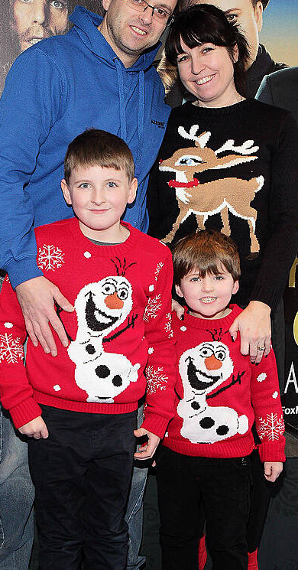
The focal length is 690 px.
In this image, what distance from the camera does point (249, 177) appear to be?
1691mm

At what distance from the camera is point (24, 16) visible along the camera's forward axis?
86.6 inches

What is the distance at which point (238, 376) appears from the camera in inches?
64.1

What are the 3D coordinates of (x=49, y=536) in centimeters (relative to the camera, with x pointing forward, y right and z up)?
(149, -22, -56)

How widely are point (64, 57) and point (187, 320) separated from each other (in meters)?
0.67

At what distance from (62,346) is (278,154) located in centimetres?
72

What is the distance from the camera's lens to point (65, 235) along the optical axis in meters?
1.50

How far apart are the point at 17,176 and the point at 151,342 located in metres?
0.49

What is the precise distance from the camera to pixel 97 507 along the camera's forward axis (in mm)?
1514

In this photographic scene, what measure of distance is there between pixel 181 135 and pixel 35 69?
1.35 feet

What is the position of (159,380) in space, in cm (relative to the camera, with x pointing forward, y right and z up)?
(161, 2, -23)

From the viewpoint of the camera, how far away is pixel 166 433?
5.49 feet

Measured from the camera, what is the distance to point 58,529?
150cm

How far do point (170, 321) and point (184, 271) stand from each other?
123 mm

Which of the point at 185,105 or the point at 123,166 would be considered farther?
the point at 185,105

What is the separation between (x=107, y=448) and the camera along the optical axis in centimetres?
149

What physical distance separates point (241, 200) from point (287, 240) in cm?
15

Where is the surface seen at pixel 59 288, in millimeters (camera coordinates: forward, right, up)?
(1482, -193, -8)

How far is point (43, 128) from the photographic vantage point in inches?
60.9
